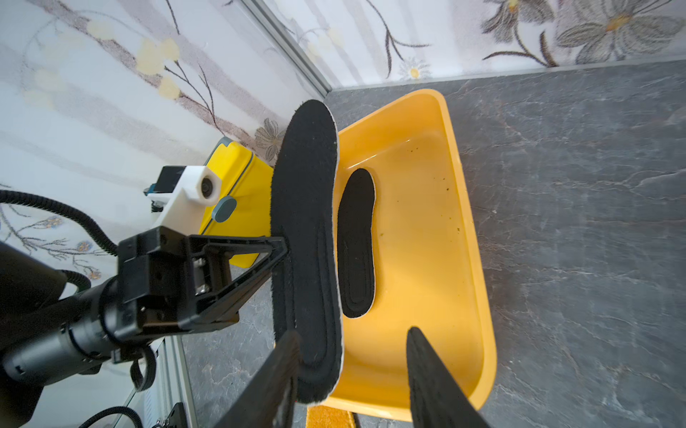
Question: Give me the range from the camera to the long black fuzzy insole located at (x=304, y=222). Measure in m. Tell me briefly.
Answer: Somewhere near 0.206 m.

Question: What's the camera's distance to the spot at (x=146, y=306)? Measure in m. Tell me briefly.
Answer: Around 0.162 m.

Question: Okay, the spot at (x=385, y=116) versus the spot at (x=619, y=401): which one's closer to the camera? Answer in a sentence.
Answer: The spot at (x=619, y=401) is nearer the lens.

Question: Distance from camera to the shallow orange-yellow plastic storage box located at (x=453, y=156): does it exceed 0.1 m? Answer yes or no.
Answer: yes

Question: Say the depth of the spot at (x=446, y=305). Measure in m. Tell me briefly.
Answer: Around 0.266 m.

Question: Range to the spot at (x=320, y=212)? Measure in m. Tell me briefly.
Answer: Estimated at 0.198 m.

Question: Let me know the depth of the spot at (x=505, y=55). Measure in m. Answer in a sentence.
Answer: It's roughly 0.361 m from the lens.

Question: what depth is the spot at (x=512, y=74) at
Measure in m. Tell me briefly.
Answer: About 0.348 m from the camera.

